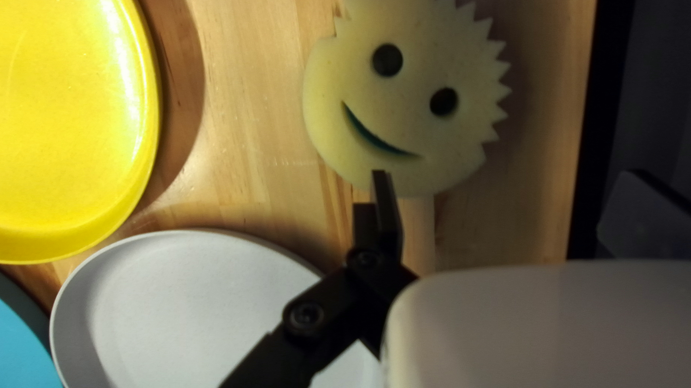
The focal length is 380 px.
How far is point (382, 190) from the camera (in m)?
0.127
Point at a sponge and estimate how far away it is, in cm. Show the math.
Location: (403, 108)
Endpoints: (302, 98), (502, 98)
Span in the image = 502 - 302 = 200 px
Real span ≈ 9.8 cm
Distance from the camera = focal length × real span / span in the image = 380 × 9.8 / 200 = 18.6 cm
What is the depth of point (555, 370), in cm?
6.0
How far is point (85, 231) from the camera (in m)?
0.260
